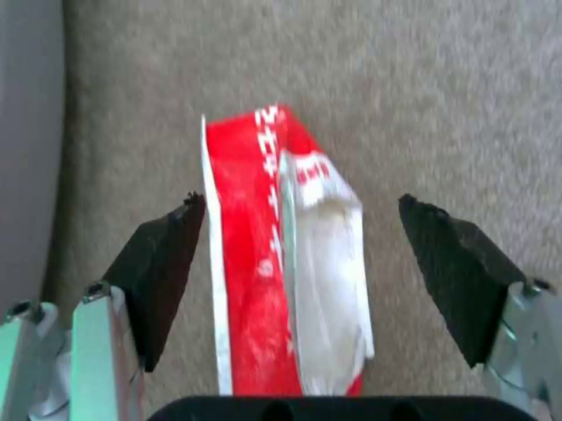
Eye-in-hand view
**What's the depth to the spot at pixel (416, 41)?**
18.5 cm

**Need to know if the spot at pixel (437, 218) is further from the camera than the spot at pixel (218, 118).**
No

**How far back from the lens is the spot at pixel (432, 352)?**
16.1 cm

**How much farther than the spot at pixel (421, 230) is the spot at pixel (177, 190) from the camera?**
7.9 cm

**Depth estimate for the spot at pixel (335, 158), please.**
18.2 cm

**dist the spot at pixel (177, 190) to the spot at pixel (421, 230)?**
15.0 cm

